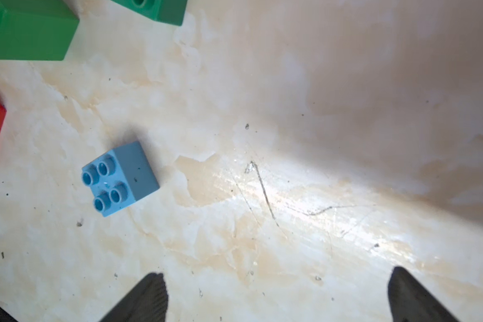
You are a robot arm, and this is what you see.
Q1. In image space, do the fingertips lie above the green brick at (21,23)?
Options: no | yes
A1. no

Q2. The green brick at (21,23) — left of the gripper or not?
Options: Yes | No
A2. Yes

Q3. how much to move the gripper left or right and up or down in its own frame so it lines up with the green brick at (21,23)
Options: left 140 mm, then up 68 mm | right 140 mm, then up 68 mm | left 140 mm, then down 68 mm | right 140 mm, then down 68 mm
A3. left 140 mm, then up 68 mm

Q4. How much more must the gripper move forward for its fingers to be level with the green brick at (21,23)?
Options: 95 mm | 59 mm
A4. 95 mm

